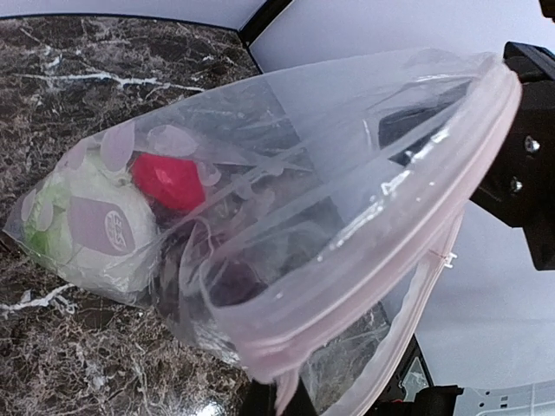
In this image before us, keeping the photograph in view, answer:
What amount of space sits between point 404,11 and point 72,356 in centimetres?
64.3

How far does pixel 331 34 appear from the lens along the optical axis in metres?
0.49

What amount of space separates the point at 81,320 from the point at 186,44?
1.409 ft

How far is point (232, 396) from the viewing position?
0.27 metres

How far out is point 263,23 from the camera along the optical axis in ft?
1.84

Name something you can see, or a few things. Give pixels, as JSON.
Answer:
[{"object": "zipper", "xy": [364, 277]}]

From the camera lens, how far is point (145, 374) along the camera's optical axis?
0.747 ft

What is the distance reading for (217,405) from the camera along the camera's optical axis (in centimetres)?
25.6

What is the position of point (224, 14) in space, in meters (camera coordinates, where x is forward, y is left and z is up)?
(0.508, 0.092, 0.393)

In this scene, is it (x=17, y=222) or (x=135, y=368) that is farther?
(x=135, y=368)

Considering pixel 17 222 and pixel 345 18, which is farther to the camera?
pixel 345 18

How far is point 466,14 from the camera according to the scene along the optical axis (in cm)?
33.1

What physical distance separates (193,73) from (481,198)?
42.5 centimetres

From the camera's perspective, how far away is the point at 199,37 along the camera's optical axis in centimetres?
45.7

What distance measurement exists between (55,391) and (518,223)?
1.091 feet

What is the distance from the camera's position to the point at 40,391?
162 millimetres

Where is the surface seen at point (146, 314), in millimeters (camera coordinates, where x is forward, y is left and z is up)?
(254, 116, -99)

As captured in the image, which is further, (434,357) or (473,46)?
(434,357)
